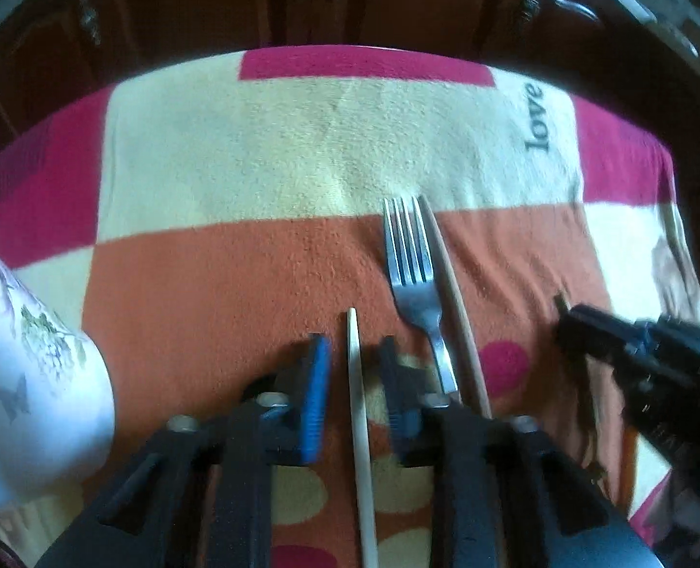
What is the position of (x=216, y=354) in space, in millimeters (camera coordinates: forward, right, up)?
(121, -59, -32)

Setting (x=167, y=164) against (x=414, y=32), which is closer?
(x=167, y=164)

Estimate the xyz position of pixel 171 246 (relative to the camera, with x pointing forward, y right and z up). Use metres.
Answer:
(0.137, -0.094, 0.019)

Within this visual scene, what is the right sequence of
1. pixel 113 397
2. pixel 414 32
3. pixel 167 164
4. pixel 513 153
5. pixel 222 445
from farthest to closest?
pixel 414 32 → pixel 513 153 → pixel 167 164 → pixel 113 397 → pixel 222 445

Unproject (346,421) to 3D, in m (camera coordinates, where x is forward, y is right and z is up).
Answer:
(0.116, -0.001, -0.057)

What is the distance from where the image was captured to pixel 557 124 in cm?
15.8

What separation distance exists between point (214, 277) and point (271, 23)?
0.51m

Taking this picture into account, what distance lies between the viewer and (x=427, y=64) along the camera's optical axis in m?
0.14

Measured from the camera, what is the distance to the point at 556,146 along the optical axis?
16.1 cm

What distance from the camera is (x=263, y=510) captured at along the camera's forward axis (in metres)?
0.05

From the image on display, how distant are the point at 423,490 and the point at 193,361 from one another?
0.12 meters

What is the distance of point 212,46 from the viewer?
0.37 m

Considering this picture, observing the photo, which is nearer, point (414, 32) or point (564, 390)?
point (564, 390)

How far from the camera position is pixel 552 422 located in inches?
4.64

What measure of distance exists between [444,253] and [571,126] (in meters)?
0.16

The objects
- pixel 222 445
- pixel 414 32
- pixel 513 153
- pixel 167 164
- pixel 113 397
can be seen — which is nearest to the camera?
pixel 222 445

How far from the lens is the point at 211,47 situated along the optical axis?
0.37m

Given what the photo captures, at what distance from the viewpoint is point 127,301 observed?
4.89 inches

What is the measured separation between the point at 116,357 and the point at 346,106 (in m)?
0.18

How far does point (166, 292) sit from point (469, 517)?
0.15 m

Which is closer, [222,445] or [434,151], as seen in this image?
[222,445]

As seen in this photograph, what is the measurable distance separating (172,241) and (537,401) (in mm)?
208

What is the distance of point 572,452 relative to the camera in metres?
0.11
